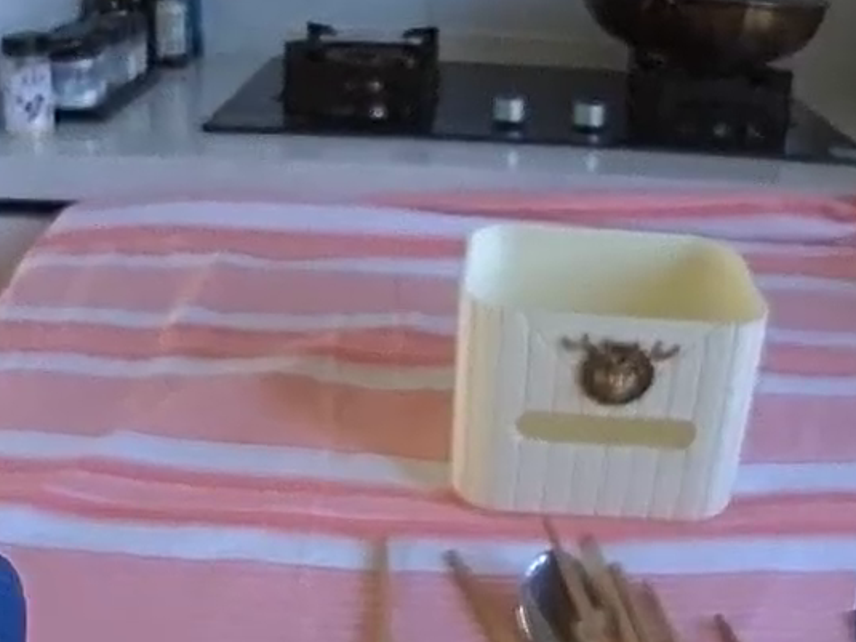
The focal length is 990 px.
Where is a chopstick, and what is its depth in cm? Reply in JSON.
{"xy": [380, 612], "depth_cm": 45.2}
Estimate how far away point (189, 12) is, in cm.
137.3
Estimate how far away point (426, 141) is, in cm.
101.8
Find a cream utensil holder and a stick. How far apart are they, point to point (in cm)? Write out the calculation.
Cream utensil holder: pixel (602, 351), depth: about 48.4 cm
Stick: pixel (495, 626), depth: about 44.4 cm
Gap in the image plane: about 13.8 cm
Depth gap = 48.4 - 44.4 = 4.0 cm
Straight-line distance = sqrt(gap in the image plane^2 + depth gap^2) = sqrt(13.8^2 + 4.0^2) = 14.4 cm
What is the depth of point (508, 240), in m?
0.590
